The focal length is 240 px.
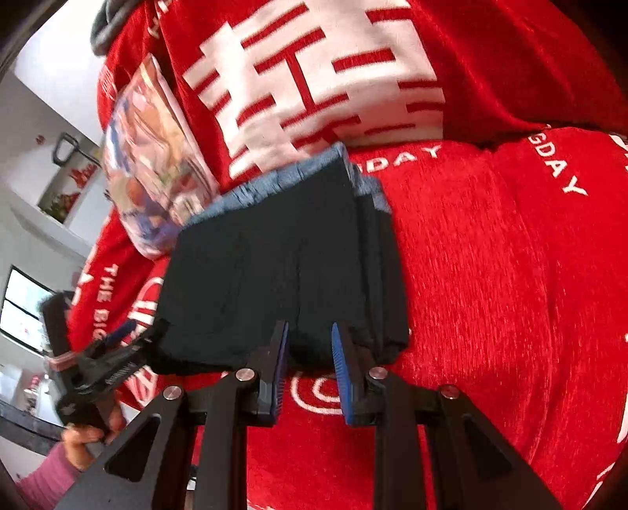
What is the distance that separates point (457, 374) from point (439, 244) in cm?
11.7

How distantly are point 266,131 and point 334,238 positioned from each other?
25.1cm

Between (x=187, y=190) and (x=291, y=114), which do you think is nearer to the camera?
(x=291, y=114)

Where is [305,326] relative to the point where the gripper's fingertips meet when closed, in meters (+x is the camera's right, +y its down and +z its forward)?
(-0.002, -0.002, 0.009)

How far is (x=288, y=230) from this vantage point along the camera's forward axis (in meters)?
0.186

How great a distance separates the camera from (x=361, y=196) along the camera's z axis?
7.64 inches

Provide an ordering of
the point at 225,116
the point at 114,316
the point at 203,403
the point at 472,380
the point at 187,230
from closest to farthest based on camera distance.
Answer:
the point at 203,403 < the point at 472,380 < the point at 187,230 < the point at 225,116 < the point at 114,316

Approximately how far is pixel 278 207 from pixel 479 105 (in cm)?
28.8

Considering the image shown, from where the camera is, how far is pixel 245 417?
0.065 m

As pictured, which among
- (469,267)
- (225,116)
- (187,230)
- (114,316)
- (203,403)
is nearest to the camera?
(203,403)

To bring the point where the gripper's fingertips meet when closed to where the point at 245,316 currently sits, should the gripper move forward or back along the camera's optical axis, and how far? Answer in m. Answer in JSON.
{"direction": "forward", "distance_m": 0.037}

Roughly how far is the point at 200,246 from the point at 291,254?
12.9cm

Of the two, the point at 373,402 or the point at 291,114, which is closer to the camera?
the point at 373,402

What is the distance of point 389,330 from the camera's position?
6.13 inches

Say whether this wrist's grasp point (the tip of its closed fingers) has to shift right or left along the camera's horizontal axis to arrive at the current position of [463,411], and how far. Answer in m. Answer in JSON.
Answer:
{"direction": "right", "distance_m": 0.047}

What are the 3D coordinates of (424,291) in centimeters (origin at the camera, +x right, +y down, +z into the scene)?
(9.8, 2.0, 18.5)

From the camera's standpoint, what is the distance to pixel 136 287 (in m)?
0.559

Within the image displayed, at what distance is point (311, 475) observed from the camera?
143 millimetres

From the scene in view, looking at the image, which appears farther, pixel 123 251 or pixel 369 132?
pixel 123 251

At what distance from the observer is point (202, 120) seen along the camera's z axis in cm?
33.4

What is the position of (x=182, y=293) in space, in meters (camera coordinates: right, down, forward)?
(-0.128, 0.026, 0.225)

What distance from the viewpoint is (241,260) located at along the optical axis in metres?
0.199

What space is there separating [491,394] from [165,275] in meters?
0.345

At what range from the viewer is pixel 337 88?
241 mm

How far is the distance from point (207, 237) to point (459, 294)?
251 millimetres

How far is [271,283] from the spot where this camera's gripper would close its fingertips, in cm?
5.2

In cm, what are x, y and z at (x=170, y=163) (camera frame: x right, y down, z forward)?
(-22.5, -17.3, 32.6)
